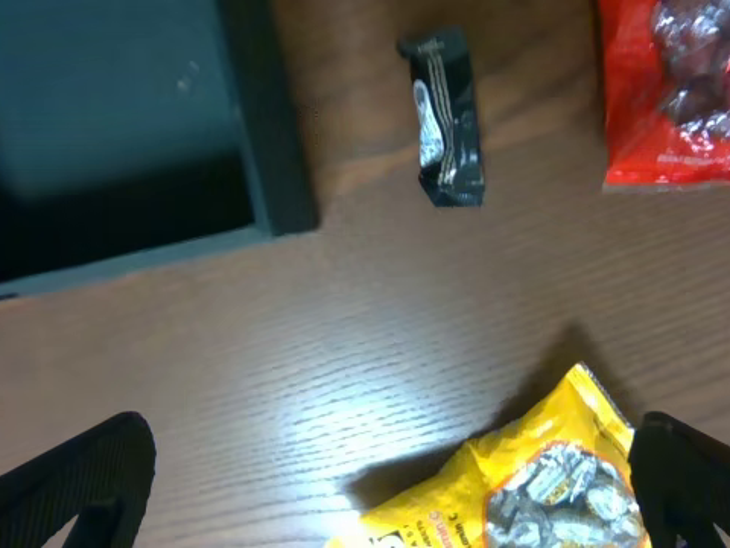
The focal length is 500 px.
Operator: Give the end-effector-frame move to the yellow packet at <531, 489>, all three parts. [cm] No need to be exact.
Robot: right 7, down 12 and forward 10
